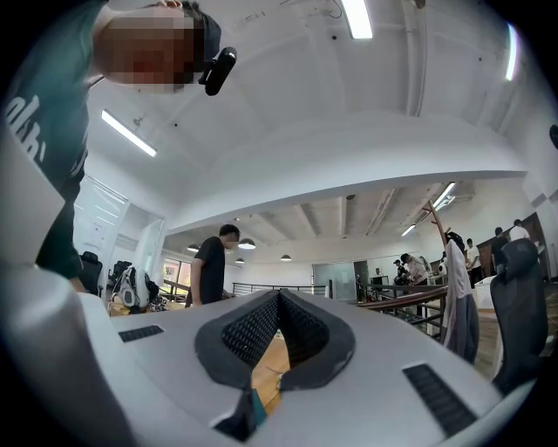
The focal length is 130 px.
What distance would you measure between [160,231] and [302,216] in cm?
430.8

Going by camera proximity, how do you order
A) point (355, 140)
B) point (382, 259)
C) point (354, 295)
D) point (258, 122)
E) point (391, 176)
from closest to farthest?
1. point (391, 176)
2. point (355, 140)
3. point (258, 122)
4. point (382, 259)
5. point (354, 295)

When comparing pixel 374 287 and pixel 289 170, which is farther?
pixel 374 287

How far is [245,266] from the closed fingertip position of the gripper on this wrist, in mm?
7362

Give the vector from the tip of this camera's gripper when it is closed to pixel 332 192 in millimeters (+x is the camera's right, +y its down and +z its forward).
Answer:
(601, -401, 1302)

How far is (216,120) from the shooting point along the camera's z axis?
1.968 meters

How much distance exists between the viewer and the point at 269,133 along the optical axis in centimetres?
228.7

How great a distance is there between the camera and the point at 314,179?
1496 millimetres

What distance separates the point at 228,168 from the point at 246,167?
512 millimetres

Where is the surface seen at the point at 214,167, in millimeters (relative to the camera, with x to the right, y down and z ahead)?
(-1529, -1326, 2794)

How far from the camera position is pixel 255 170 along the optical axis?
2047mm

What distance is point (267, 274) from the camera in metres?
6.345

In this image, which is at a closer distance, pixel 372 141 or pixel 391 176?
pixel 391 176

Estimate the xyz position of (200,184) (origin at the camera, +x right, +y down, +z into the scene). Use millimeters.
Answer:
(-1903, -926, 2809)

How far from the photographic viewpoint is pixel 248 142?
2469 mm

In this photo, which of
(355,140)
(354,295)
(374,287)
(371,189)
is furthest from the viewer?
(354,295)

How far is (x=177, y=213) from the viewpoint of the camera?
281.8 cm

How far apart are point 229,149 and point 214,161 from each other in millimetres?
551

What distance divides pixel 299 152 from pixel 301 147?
0.404 ft

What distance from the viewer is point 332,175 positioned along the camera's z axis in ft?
4.641

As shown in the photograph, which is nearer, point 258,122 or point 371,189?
point 371,189

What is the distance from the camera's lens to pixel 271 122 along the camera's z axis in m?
2.097

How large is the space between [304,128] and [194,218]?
2.622m

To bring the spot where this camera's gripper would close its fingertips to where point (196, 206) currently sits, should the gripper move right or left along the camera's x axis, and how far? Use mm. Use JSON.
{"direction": "left", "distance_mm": 1721}

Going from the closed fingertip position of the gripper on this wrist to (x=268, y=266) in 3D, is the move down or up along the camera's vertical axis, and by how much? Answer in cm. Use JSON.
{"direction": "down", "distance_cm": 214.1}

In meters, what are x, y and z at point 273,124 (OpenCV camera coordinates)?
(-0.121, -1.844, 2.122)

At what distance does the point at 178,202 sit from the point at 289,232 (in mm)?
4647
